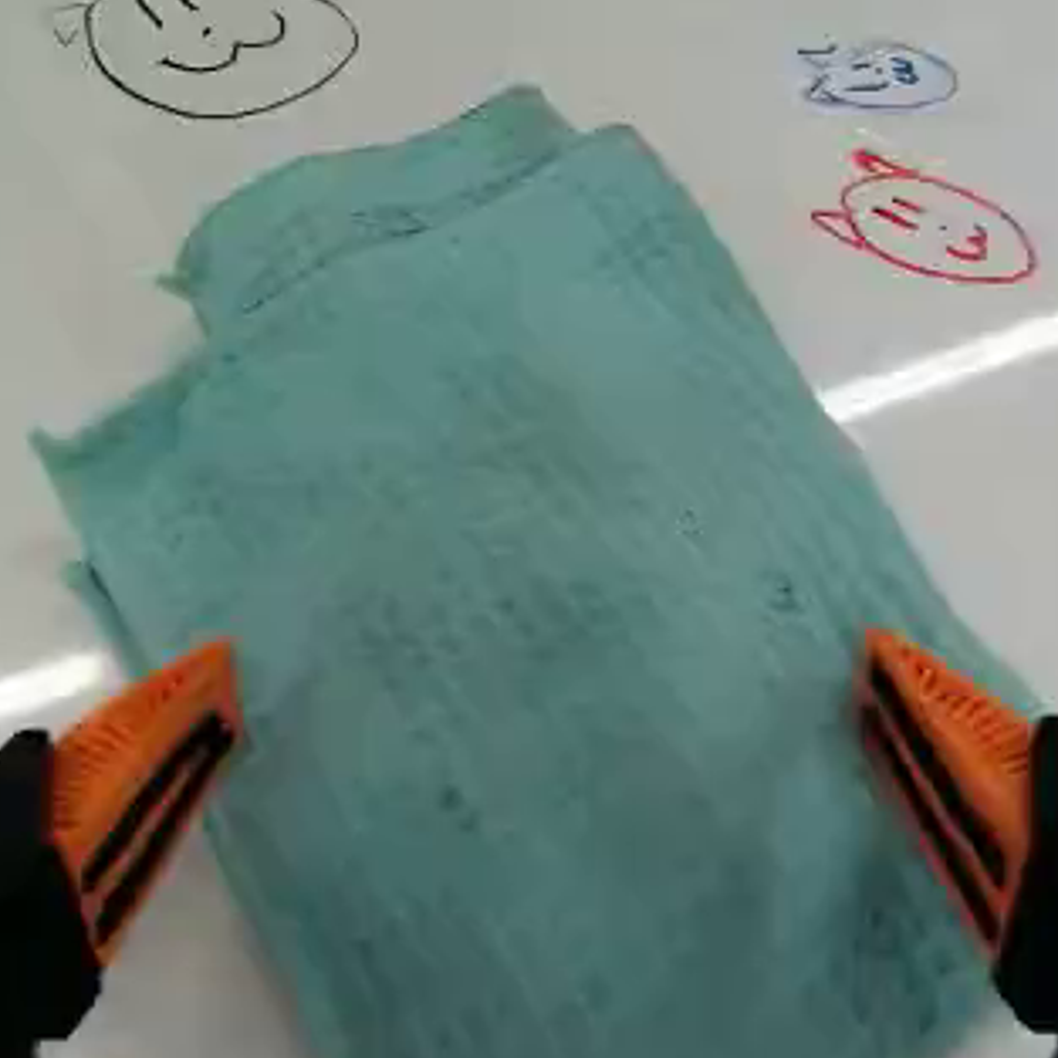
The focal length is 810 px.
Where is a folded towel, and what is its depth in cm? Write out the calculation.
Location: (515, 559)
Edges: (220, 871), (906, 543)
Size in the image = sqrt((906 - 220)^2 + (871 - 543)^2) = 760 px
Actual size ≈ 17.2 cm
Depth = focal length * actual size / size in the image = 810 * 17.2 / 760 = 18.3 cm
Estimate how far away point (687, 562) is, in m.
0.189
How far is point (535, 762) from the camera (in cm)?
16.8
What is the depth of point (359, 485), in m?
0.200
